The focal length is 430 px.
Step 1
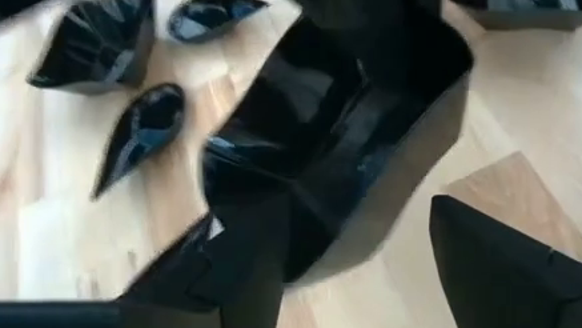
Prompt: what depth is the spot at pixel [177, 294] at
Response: The spot at pixel [177, 294] sits about 6.2 cm away.

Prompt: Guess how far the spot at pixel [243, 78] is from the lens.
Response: Approximately 30.5 cm.

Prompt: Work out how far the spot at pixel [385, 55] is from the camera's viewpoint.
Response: The spot at pixel [385, 55] sits about 12.0 cm away.

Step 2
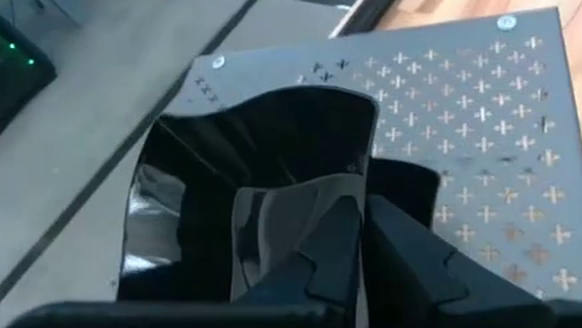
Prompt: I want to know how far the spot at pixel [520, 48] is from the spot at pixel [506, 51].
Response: The distance is about 0.6 cm.

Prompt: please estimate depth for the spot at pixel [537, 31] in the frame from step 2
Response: Looks like 19.6 cm.

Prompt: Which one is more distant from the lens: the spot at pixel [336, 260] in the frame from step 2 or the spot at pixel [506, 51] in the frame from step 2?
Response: Probably the spot at pixel [506, 51] in the frame from step 2.

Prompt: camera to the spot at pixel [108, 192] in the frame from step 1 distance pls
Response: About 29.9 cm.

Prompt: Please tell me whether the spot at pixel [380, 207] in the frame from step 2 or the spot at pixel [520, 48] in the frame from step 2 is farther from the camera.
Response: The spot at pixel [520, 48] in the frame from step 2 is more distant.

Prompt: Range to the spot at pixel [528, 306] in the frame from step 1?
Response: Roughly 6.4 cm from the viewpoint.

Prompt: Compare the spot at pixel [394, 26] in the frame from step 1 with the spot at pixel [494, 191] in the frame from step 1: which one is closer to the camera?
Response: The spot at pixel [394, 26] in the frame from step 1 is nearer.

